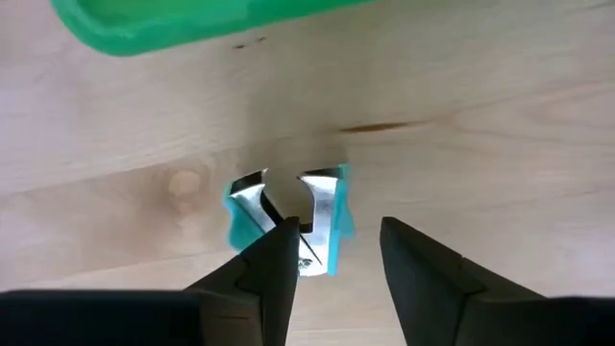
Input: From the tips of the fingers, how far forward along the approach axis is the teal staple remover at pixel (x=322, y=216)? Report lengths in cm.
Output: 1.3 cm in the pointing direction.
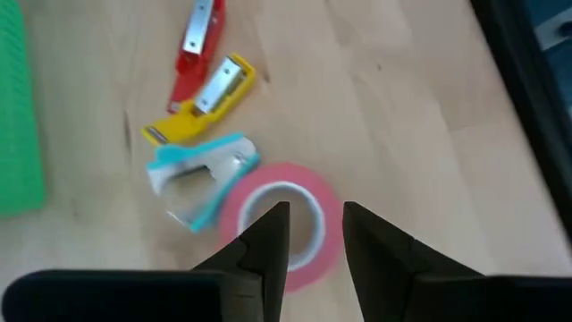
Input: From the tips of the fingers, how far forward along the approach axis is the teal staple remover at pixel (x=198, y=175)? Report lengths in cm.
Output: 6.3 cm in the pointing direction.
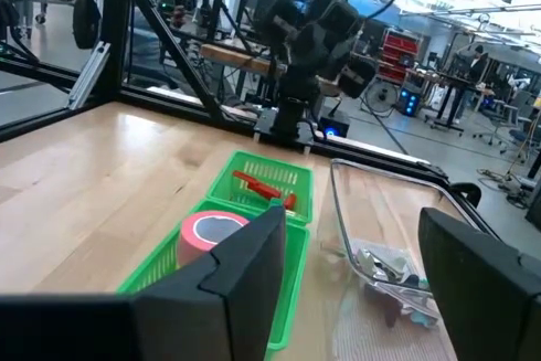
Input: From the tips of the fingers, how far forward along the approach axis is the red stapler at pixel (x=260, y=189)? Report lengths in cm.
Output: 34.5 cm in the pointing direction.
